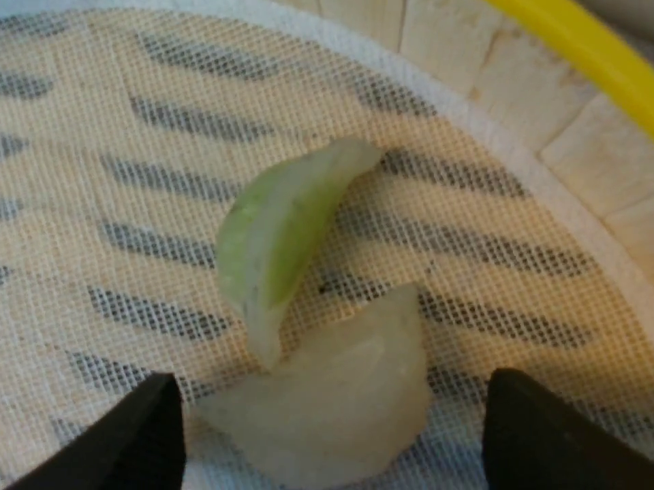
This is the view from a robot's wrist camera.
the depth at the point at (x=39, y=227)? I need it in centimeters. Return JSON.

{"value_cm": 13.4}

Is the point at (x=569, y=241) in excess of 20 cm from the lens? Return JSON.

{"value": false}

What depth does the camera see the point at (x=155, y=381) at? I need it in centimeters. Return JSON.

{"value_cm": 10.8}

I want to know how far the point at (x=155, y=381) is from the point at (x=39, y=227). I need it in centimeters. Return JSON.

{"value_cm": 5.0}

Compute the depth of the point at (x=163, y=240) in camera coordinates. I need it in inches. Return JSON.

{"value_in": 5.1}

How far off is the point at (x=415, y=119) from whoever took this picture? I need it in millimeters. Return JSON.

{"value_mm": 130}

